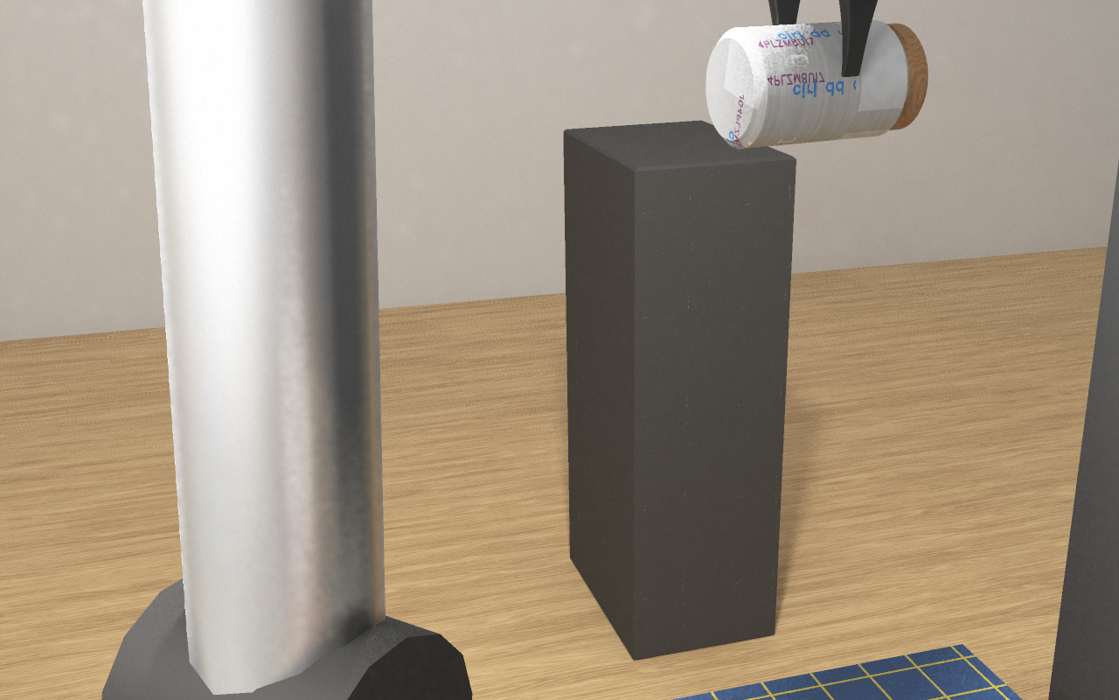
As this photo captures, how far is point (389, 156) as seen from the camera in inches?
140.60

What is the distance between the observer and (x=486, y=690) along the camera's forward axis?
189.4 centimetres

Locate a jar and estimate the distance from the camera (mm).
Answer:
(809, 86), 798 mm

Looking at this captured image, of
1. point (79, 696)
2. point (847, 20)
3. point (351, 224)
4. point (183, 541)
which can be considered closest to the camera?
point (351, 224)

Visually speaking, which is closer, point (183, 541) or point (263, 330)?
point (263, 330)

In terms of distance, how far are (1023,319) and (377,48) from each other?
1934 millimetres

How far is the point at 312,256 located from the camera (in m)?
0.40

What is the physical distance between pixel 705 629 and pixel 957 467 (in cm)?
88.6

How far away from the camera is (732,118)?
0.82 metres

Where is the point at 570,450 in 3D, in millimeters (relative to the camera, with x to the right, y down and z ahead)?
(19, 173, 2184)

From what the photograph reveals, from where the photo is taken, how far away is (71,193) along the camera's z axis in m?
3.40

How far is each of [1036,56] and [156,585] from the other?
3.09 meters

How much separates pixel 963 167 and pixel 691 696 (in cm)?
352.9

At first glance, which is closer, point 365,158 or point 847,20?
point 365,158

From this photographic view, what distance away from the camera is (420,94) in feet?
11.60

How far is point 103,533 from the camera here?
7.860 feet

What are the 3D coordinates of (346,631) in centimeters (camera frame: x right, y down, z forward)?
(-7.4, 9.8, 44.0)

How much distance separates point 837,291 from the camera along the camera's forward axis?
379.1 centimetres
